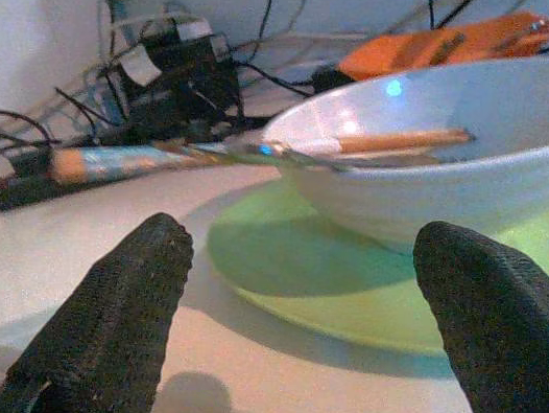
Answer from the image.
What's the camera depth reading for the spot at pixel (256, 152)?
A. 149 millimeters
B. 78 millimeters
A. 149 millimeters
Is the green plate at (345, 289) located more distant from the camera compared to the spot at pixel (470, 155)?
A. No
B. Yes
A. No
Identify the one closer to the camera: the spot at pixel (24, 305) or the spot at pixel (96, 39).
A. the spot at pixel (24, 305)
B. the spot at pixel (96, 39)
A. the spot at pixel (24, 305)
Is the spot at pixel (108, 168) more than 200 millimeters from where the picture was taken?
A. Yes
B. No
B. No
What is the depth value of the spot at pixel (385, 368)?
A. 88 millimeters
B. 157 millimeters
B. 157 millimeters
